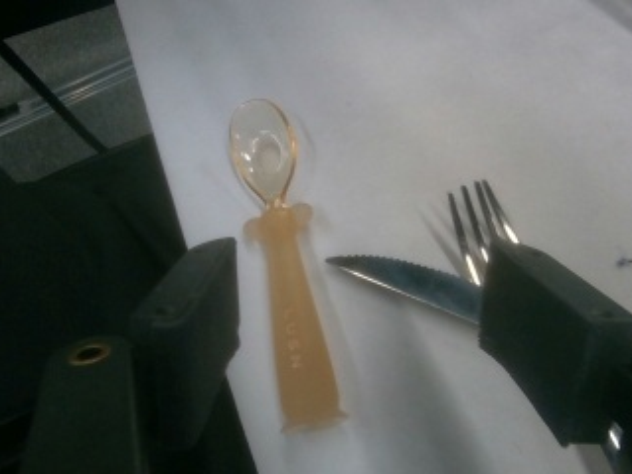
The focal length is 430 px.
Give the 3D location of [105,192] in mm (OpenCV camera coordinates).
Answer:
(-134, -28, 274)

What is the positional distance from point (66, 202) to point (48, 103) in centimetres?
110.4

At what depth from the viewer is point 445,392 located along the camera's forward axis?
13.7 centimetres

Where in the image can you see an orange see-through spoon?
(285, 287)

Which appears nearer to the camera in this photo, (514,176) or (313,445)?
(313,445)

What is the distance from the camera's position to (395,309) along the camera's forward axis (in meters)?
0.151

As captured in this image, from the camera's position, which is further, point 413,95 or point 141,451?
point 413,95

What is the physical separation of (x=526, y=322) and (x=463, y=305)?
0.204 feet

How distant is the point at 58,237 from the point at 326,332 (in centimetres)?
13.7

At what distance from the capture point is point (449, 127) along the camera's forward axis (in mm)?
182

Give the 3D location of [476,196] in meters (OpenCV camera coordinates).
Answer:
(0.062, -0.016, 0.165)

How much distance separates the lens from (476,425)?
13.1 centimetres

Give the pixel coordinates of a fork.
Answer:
(476, 224)

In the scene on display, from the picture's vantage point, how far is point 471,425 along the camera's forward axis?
0.131m

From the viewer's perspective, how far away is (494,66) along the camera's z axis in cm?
19.4

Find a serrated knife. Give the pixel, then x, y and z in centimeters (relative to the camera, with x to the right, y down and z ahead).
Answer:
(407, 283), at (3.2, 1.6, 15.0)

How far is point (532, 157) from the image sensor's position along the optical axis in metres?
0.170

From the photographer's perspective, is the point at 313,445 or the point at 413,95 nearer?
the point at 313,445

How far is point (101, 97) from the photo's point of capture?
3.617ft

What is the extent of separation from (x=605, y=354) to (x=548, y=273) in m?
0.018
